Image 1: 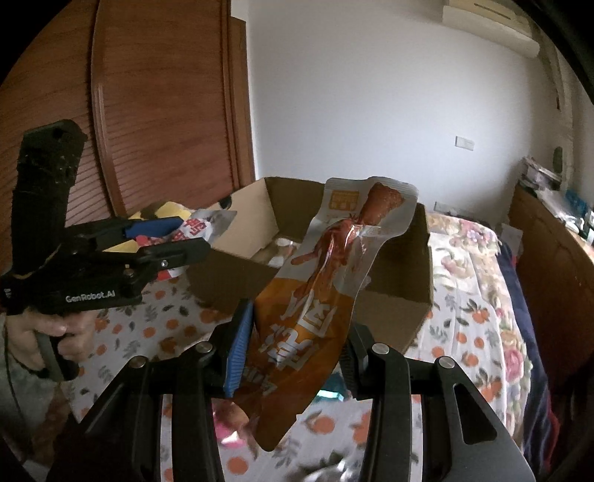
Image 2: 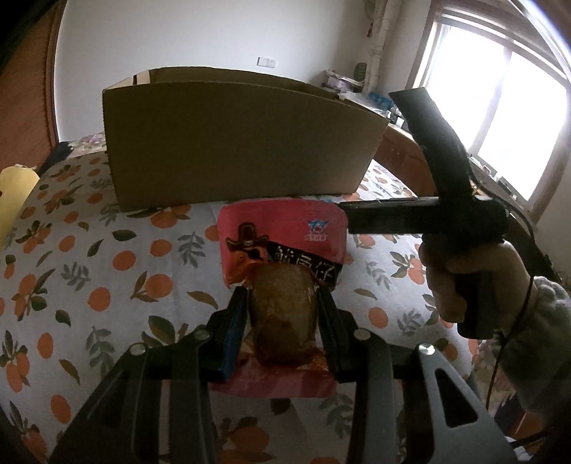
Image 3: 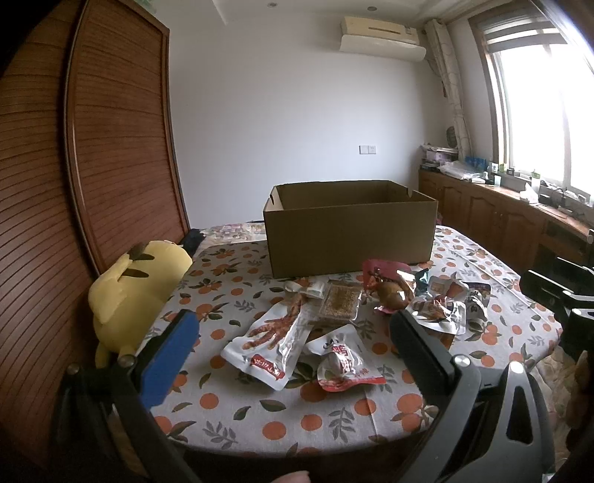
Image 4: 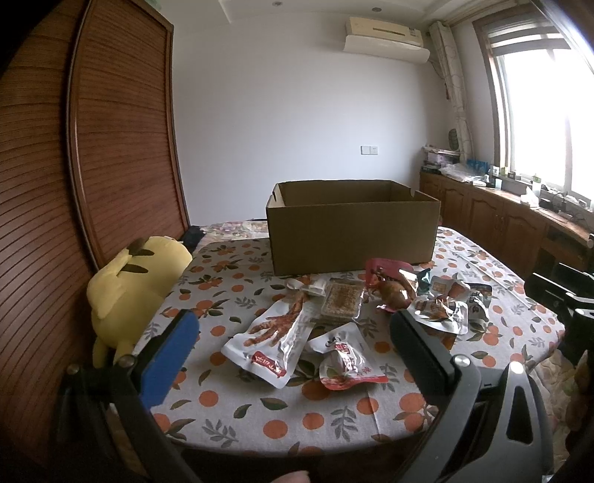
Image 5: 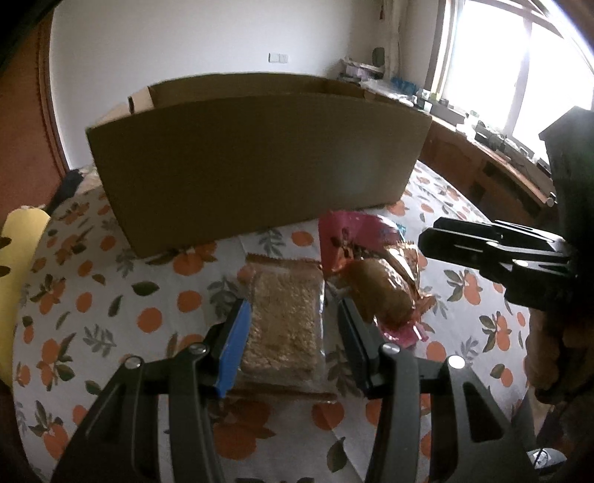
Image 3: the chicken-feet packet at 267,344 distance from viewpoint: 9.5 in
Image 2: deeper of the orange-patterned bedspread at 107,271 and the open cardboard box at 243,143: the open cardboard box
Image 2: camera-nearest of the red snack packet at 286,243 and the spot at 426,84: the red snack packet at 286,243
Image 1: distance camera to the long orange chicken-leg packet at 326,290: 4.2 in
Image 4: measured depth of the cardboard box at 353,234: 14.3 in
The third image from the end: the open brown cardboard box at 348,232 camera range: 14.3 in
